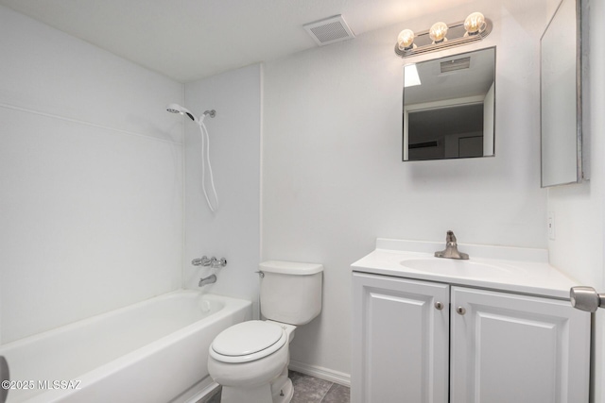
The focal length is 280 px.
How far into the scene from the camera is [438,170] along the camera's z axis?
1622mm

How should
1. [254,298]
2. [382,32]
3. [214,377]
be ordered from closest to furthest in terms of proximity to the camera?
[214,377]
[382,32]
[254,298]

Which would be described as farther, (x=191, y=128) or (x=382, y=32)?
(x=191, y=128)

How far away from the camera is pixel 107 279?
201 cm

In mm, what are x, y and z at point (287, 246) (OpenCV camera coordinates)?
(-108, 333, 2080)

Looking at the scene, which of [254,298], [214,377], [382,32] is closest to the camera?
[214,377]

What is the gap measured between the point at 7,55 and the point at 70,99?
1.08 ft

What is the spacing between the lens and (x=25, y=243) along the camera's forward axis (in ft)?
5.32

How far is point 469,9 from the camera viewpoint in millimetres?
1543

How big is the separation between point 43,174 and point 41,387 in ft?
3.85

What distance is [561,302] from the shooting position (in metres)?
0.96

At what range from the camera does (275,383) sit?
172 cm

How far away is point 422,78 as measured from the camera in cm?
161

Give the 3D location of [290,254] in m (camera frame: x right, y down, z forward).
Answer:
(-0.09, 0.39, 2.07)

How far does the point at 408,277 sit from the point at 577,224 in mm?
630

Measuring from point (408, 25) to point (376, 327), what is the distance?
169cm

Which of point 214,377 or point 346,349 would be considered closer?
point 214,377

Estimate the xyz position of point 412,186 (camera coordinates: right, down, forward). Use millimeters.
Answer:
(655, -90, 1685)

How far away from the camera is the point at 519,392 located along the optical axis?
1010 millimetres

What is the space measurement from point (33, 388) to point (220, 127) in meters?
1.96

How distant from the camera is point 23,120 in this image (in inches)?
63.7

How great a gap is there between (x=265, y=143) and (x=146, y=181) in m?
1.02

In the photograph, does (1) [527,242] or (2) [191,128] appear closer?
(1) [527,242]
